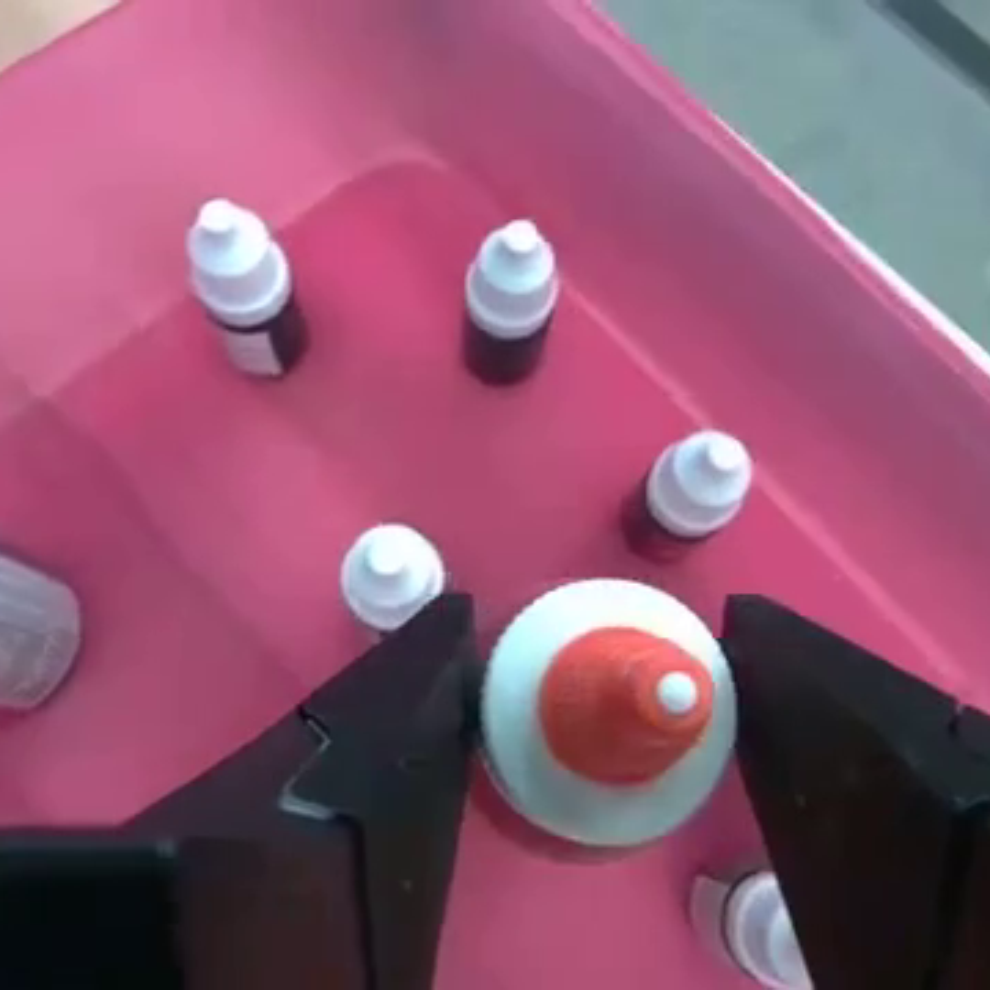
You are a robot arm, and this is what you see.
Considering only the vertical axis of the image, is the orange cap at (x=609, y=730) down or up from the small white-capped bottles at (x=507, y=298)?
[1] up
[2] down

2

On which side of the small white-capped bottles at (x=507, y=298) do the gripper's jaws appear in the photo, left or right?
[1] left
[2] right

2

If the small white-capped bottles at (x=507, y=298) were pushed to the orange cap at (x=609, y=730), would it move closer to the viewer or farther from the viewer?
[1] closer
[2] farther

1

